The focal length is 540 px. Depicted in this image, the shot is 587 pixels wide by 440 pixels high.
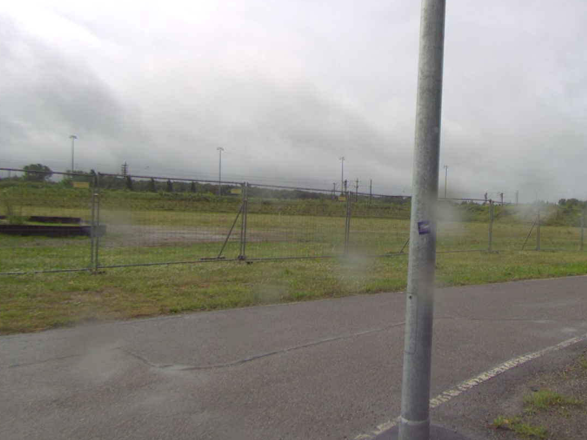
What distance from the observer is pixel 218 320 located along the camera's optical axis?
649 cm

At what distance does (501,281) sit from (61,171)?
894cm

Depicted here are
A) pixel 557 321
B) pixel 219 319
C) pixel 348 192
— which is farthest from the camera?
pixel 348 192

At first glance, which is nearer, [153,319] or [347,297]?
[153,319]

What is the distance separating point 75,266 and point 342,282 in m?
6.09

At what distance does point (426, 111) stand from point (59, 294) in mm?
6785

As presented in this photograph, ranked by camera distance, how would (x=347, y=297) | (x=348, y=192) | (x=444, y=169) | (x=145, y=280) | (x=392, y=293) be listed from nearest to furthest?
(x=444, y=169), (x=347, y=297), (x=392, y=293), (x=145, y=280), (x=348, y=192)

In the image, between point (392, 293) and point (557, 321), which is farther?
point (392, 293)

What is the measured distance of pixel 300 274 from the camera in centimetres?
1047

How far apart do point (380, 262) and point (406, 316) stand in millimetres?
6790

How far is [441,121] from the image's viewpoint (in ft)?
10.3

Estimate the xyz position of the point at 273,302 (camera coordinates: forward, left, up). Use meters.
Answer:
(7.75, 0.26, -1.13)

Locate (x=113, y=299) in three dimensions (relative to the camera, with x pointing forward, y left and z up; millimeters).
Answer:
(7738, 2404, -1047)

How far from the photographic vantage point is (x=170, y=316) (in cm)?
675

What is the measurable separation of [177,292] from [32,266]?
5668mm

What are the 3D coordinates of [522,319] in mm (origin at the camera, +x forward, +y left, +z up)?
(7216, -3218, -1351)

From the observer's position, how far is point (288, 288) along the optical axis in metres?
8.70

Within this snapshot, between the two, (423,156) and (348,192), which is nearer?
(423,156)

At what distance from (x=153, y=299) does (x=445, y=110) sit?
5.75 meters

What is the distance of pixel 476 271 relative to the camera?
12.0 meters

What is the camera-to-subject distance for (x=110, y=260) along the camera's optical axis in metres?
14.0

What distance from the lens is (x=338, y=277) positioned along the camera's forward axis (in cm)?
1029

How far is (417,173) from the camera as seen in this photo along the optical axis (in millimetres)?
3169
